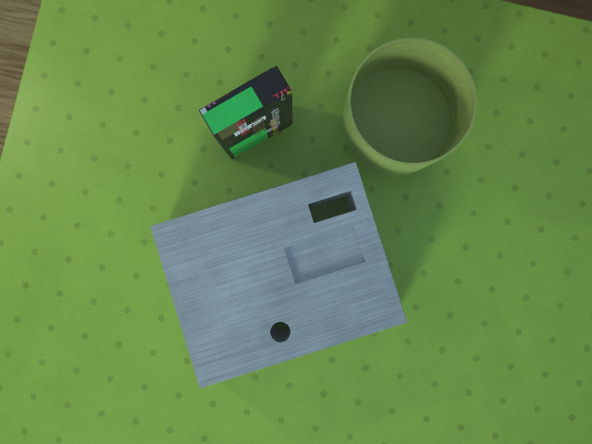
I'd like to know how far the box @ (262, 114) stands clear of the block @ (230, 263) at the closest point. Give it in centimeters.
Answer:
4.4
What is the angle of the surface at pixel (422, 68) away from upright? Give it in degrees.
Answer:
2
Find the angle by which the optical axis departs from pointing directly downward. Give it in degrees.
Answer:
2
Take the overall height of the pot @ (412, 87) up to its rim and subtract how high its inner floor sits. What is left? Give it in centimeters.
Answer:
7.0
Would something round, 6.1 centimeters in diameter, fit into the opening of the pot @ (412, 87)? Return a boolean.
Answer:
true
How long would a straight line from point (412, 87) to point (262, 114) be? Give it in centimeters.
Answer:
17.2
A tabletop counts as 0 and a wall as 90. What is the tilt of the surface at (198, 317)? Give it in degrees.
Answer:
0
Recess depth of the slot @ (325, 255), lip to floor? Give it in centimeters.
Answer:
0.4
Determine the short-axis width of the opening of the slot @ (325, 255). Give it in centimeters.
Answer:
3.2
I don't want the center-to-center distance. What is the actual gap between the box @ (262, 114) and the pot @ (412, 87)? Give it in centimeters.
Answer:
4.6
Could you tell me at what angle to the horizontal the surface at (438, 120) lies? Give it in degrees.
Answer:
0
